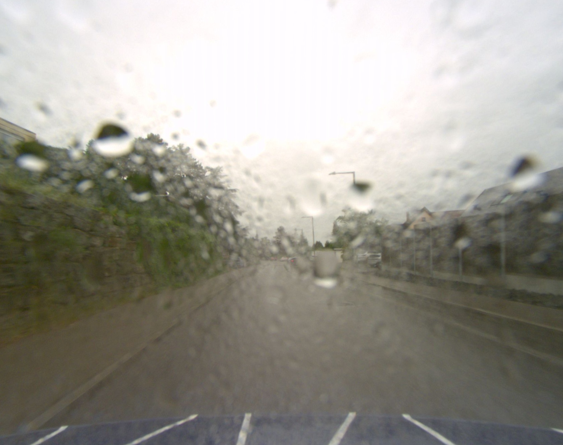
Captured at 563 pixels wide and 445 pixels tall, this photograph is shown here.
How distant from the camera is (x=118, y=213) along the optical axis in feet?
42.2

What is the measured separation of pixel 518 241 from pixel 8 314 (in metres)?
14.2

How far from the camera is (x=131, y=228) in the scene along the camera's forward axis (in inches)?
471

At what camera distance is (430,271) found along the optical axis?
16840 millimetres

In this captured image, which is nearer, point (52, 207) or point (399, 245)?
point (52, 207)

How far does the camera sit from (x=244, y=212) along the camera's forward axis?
160 ft

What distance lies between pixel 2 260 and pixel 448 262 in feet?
53.9

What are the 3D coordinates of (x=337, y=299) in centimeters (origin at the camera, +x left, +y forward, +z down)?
(-194, 1126, 283)

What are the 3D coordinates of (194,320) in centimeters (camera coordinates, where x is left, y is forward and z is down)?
(239, 780, 261)

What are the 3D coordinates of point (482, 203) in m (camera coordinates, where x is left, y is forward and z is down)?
(-25.38, 43.46, -2.06)

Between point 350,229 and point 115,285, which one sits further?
point 350,229

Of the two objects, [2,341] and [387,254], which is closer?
[2,341]

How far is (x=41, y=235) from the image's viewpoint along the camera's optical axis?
6.54 m

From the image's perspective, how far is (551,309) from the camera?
8.27m

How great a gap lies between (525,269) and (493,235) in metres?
1.75

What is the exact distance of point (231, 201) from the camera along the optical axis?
154ft

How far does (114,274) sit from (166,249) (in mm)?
5111

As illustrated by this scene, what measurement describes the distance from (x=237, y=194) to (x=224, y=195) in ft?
7.53

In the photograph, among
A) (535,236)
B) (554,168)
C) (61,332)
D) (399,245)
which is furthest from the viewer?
(554,168)

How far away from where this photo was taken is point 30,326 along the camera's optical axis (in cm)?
521

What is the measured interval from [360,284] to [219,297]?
25.0 ft

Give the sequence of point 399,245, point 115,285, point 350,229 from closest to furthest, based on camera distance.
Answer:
point 115,285 < point 399,245 < point 350,229

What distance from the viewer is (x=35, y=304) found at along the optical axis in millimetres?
5580
